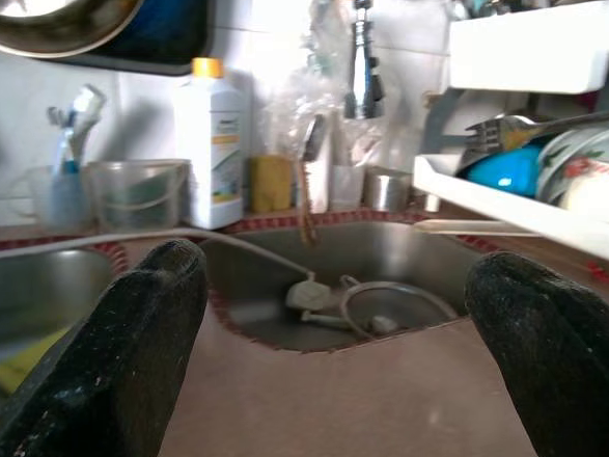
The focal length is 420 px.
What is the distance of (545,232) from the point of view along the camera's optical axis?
0.53m

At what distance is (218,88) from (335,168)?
23.9 centimetres

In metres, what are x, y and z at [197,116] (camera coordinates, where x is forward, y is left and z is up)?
(0.549, 0.140, 0.146)

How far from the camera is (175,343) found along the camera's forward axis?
0.08m

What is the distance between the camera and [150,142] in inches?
24.31

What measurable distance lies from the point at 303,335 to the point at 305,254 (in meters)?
0.13

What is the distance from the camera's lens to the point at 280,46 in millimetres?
656

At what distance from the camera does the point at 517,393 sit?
0.269 ft

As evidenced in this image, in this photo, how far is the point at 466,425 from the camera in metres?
0.27

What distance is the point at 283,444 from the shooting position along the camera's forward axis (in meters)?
0.25

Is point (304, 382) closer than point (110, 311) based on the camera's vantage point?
No

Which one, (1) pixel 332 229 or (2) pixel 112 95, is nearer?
(2) pixel 112 95

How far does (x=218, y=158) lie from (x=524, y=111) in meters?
0.53

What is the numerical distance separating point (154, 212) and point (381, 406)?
1.240 feet

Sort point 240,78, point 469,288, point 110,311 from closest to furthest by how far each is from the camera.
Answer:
point 110,311
point 469,288
point 240,78

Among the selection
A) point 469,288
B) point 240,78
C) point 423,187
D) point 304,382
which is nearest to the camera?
point 469,288

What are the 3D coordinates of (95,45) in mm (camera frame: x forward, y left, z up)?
(501, 249, 219)

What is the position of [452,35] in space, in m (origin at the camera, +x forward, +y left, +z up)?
(0.639, -0.228, 0.296)

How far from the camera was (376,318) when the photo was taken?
0.65 meters

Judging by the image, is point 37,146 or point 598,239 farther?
point 37,146

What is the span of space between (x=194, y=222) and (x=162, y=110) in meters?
0.17

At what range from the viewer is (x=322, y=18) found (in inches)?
22.41

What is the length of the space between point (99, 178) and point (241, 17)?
1.041ft
